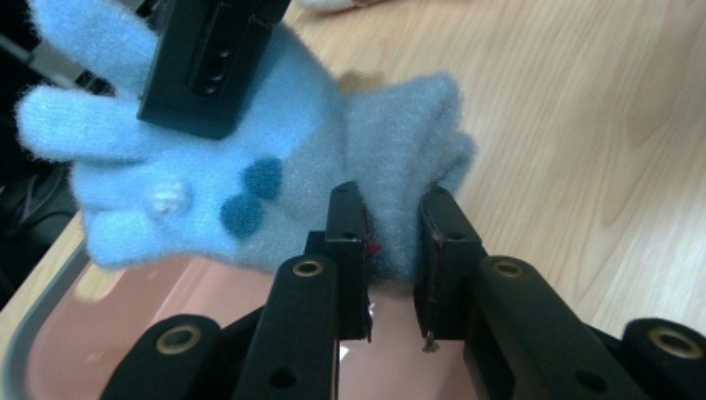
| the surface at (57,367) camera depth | 236 mm |
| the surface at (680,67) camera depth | 239 mm |
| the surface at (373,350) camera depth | 230 mm |
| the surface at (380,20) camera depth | 364 mm |
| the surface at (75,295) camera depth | 247 mm |
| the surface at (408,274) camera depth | 84 mm |
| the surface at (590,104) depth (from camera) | 251 mm |
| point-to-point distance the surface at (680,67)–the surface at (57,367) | 458 mm |
